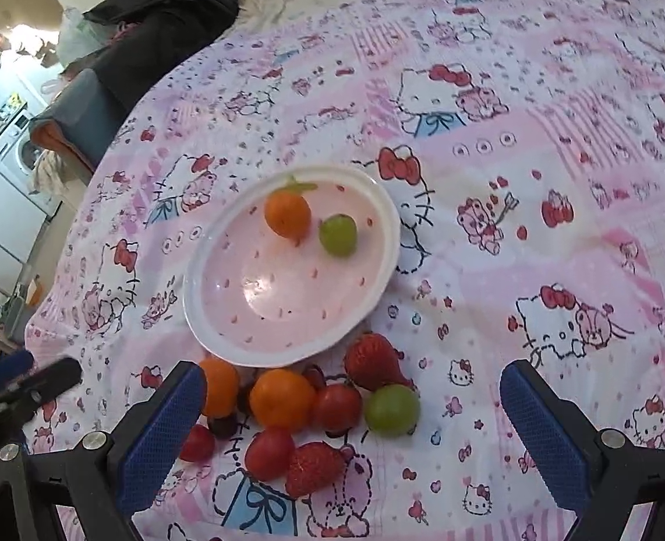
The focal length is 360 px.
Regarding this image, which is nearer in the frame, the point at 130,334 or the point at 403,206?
the point at 403,206

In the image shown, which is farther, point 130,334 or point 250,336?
point 130,334

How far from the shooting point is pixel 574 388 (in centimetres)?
16.1

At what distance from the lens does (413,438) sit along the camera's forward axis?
0.642ft

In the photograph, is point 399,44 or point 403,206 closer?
point 403,206

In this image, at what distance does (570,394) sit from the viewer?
160 mm

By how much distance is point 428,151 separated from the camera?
0.298 m

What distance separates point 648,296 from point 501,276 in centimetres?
10.9

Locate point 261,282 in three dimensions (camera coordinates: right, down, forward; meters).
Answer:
(-0.064, 0.011, 0.319)

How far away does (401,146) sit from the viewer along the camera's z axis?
306mm

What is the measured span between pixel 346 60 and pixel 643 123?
1.311 ft

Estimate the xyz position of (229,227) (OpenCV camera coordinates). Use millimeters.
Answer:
(-104, -43, 349)

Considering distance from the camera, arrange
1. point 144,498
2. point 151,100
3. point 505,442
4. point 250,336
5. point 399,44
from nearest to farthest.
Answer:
point 144,498 < point 505,442 < point 250,336 < point 399,44 < point 151,100

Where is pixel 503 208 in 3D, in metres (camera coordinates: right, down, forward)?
(0.130, -0.047, 0.249)

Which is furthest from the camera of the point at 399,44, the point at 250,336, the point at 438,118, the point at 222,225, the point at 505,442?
the point at 399,44

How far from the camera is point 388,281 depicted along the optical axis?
26.0 cm

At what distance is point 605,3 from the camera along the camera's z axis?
0.339 m

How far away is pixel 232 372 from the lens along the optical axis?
0.241 m

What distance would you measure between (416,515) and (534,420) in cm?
12.4

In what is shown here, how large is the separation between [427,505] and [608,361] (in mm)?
132

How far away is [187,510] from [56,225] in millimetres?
2696

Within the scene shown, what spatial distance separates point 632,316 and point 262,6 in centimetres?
123.9

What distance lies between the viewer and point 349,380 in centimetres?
23.6
